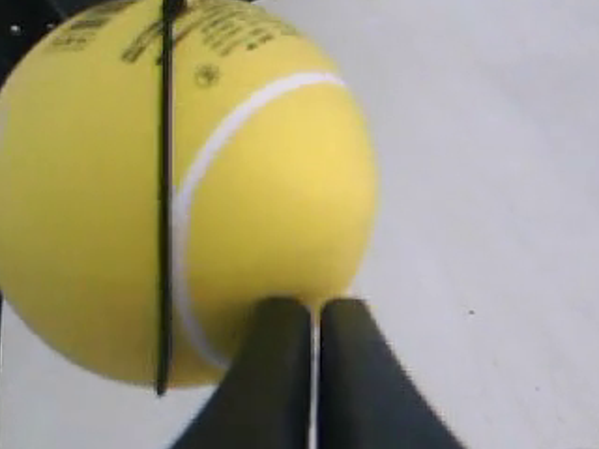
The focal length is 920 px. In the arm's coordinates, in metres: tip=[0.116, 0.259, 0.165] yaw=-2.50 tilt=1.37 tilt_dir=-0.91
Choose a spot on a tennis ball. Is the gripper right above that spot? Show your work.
Tennis ball: pixel (176, 212)
Spot straight below the gripper: (318, 359)
Error right in the picture ≈ -0.016 m
Error up in the picture ≈ 0.004 m
Picture right, in the arm's axes = (cos(yaw), sin(yaw)) = (cos(-2.50), sin(-2.50)) = (-0.801, -0.598)
Picture up, in the arm's axes = (-sin(yaw), cos(yaw)) = (0.598, -0.801)
Move = error right × picture right + error up × picture up = -0.016 × (-0.801, -0.598) + 0.004 × (0.598, -0.801) = (0.015, 0.006) m
Target = tip + move = (0.116, 0.259) + (0.015, 0.006) = (0.131, 0.265) m
Length of the move = √(0.015² + 0.006²) = 0.016 m
Lined up (within 0.02 m)? 0.016 < 0.02, so yes
